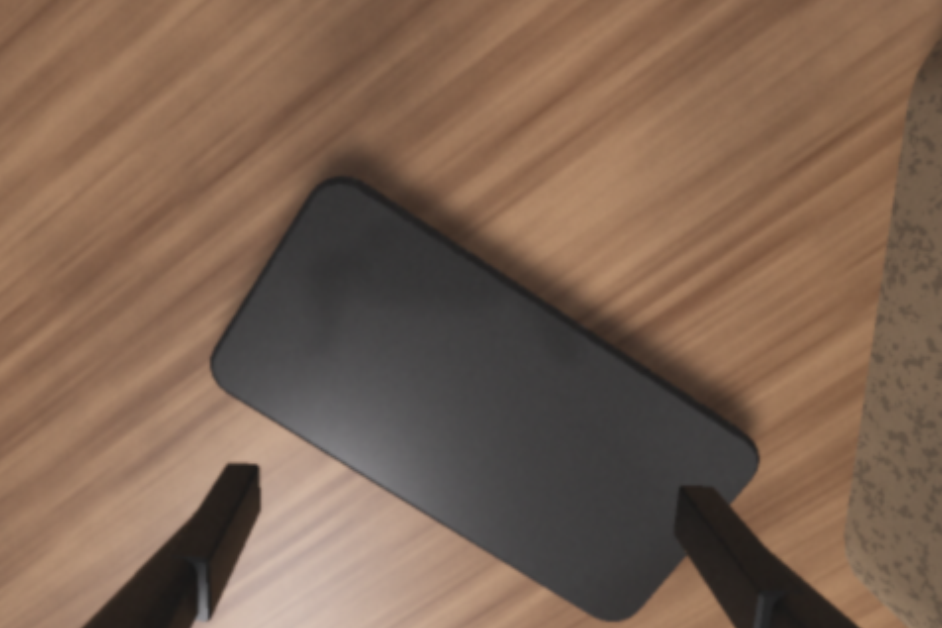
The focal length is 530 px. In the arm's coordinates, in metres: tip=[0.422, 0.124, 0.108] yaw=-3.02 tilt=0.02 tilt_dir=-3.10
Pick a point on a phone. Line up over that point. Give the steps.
Phone: at (475, 401)
Where the gripper would land: (451, 401)
Error right in the image ~ 0.007 m
Error up in the image ~ 0.000 m
Image right, in the arm's axes = (cos(yaw), sin(yaw)) = (cos(-3.02), sin(-3.02)) = (-0.993, -0.121)
Image up, in the arm's axes = (-sin(yaw), cos(yaw)) = (0.121, -0.993)
Move = error right * image right + error up * image up = 0.007 * (-0.993, -0.121) + 0.000 * (0.121, -0.993) = (-0.007, -0.001) m
Target = tip + move = (0.422, 0.124) + (-0.007, -0.001) = (0.415, 0.123) m
Length of the move = sqrt((-0.007)**2 + (-0.001)**2) = 0.007 m
Lined up before the move (within 0.02 m)? 0.007 < 0.02, so yes
